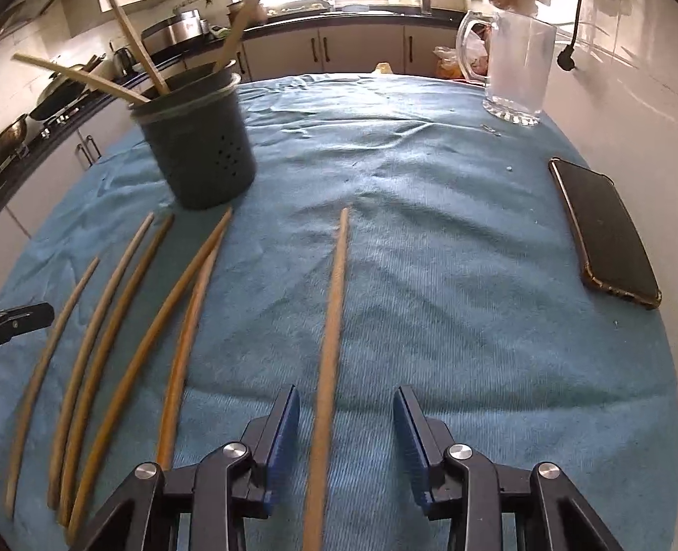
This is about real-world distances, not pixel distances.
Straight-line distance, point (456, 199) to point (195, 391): 206 millimetres.
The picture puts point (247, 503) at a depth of 56 millimetres.
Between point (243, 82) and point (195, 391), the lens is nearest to point (195, 391).
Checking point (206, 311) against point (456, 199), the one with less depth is point (206, 311).
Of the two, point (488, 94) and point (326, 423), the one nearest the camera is point (326, 423).
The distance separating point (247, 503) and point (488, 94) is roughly 453 millimetres.
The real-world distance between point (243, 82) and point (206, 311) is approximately 1577 millimetres.
